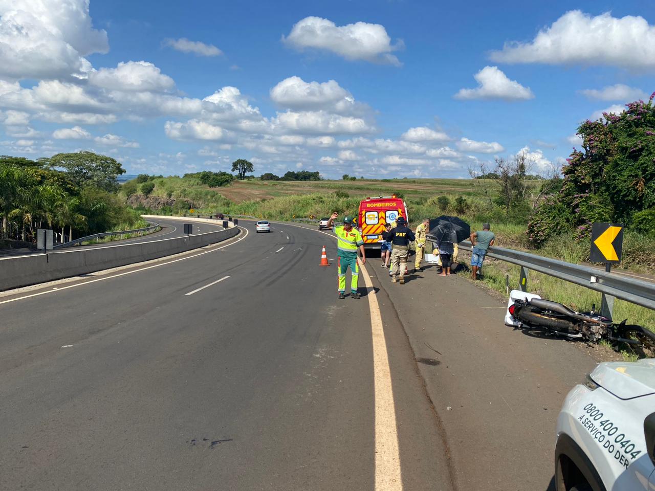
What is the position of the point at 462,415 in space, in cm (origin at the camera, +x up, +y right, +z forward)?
(-156, 125, 485)

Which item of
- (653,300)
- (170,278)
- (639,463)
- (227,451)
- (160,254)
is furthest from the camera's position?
(160,254)

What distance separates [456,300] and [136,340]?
650 cm

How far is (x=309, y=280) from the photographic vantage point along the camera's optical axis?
15.1 metres

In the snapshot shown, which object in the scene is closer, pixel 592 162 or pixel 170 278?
pixel 170 278

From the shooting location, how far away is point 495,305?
1045 centimetres

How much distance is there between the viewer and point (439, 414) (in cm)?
486

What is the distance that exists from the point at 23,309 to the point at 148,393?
20.3ft

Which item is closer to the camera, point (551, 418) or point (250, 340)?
point (551, 418)

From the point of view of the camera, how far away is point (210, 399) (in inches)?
204

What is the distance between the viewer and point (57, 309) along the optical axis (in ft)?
33.4

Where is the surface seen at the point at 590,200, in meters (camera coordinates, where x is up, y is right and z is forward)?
(2.10, 12.17, 24.39)

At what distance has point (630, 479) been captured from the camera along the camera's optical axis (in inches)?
82.5

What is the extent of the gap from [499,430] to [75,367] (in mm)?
4798

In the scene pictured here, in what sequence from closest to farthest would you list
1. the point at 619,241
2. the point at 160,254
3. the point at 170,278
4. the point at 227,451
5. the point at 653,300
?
the point at 227,451 → the point at 653,300 → the point at 619,241 → the point at 170,278 → the point at 160,254

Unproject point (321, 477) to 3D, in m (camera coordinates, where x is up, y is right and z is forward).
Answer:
(-1.63, -0.05, 3.71)

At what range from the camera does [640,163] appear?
71.7 ft

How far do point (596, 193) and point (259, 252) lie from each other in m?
16.3

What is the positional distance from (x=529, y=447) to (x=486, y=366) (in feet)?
7.18

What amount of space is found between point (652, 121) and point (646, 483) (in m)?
25.3

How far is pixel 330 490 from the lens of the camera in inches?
139

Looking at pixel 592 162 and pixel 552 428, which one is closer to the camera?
pixel 552 428

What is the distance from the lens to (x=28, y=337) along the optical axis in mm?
7789
